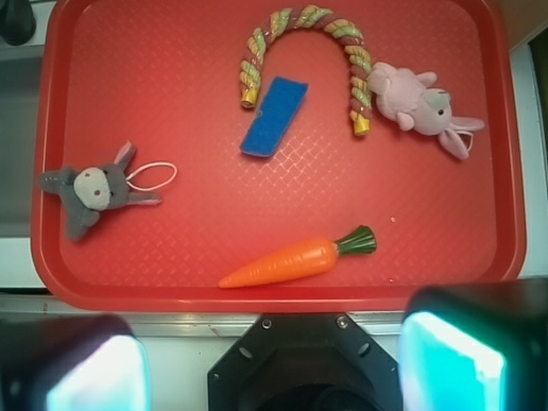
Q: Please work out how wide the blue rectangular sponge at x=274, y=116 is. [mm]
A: 27 mm or so.
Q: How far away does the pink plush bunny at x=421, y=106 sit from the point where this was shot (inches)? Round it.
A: Looks like 11 in.
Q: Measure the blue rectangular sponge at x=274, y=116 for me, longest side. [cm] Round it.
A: 7 cm.
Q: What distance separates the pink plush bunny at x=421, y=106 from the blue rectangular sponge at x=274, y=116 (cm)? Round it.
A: It's about 12 cm.
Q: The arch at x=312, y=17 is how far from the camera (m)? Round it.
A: Maybe 0.30 m.
